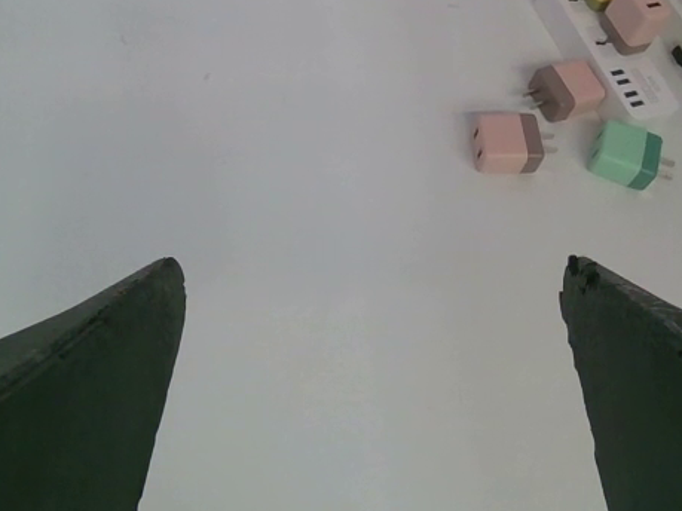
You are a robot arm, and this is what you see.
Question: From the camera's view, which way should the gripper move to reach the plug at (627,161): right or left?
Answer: right

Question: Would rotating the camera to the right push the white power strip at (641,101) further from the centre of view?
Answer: no

